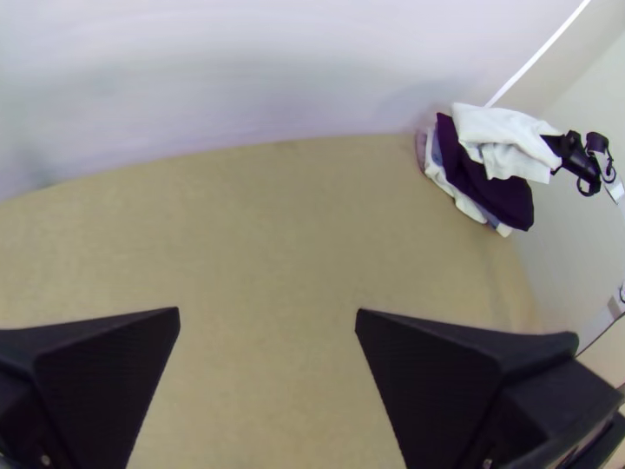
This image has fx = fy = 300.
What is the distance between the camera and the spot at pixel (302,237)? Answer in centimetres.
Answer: Around 46.9 centimetres
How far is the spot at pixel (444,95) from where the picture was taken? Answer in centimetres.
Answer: Around 78.6 centimetres
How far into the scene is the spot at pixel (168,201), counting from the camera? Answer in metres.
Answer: Around 0.403 metres
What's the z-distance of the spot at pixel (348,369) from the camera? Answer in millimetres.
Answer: Around 412 millimetres
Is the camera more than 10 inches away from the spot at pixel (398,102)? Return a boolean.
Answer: True
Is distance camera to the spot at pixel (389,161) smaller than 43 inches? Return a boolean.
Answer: True
